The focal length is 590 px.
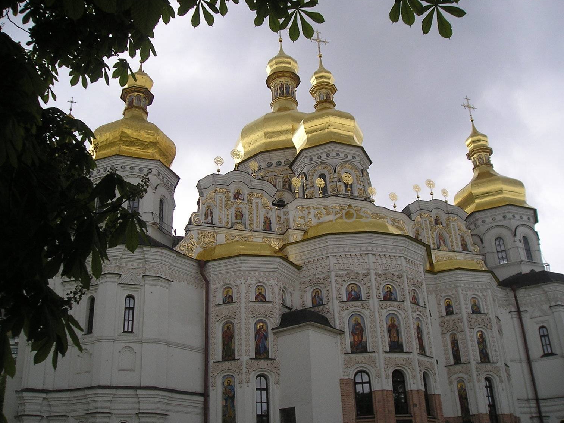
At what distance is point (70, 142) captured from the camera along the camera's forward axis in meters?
5.53

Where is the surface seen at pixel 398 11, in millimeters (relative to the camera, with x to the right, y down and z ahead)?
(894, -1526, 4534)

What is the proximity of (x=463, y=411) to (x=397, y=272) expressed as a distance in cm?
616

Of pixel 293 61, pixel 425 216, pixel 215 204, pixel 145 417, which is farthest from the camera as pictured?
pixel 293 61

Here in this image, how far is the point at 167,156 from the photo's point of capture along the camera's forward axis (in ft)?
86.6

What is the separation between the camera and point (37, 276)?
4.50 meters

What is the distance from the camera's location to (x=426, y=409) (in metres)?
21.0

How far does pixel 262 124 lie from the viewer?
34332 mm

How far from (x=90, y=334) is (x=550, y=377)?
67.3 feet

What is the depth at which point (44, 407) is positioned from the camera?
717 inches

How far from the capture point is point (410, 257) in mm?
22779

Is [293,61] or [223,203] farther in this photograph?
[293,61]

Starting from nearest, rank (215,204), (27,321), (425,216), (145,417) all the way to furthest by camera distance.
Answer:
(27,321) < (145,417) < (215,204) < (425,216)

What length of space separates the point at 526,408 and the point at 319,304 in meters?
12.2

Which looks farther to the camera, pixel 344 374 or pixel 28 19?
pixel 344 374

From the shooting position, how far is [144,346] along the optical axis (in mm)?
19029

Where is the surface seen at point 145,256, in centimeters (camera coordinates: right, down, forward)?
(-466, 155, 2026)

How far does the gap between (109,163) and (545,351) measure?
21604 millimetres

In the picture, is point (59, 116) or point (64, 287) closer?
point (59, 116)

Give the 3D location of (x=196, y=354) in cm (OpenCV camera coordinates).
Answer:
(-296, 491, 2038)

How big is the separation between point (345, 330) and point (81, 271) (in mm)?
17320

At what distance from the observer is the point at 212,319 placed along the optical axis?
2090 centimetres

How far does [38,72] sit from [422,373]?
734 inches
